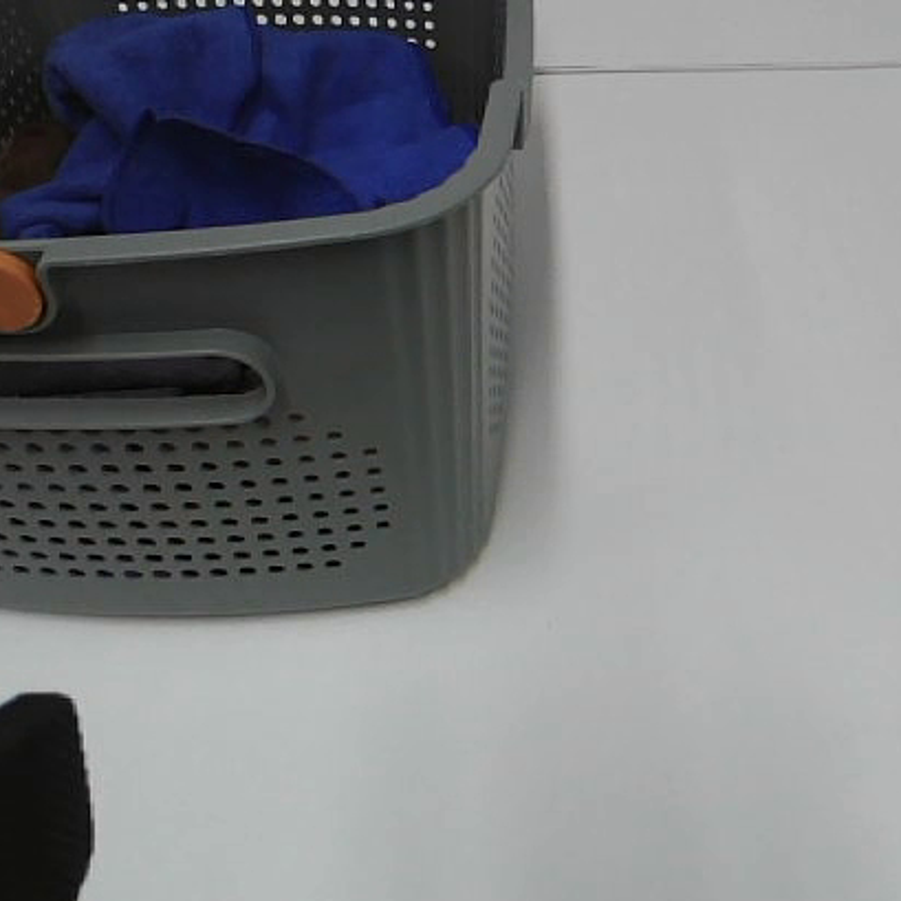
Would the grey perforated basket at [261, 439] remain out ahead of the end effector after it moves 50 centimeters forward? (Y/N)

N

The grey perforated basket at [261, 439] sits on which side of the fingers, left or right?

left

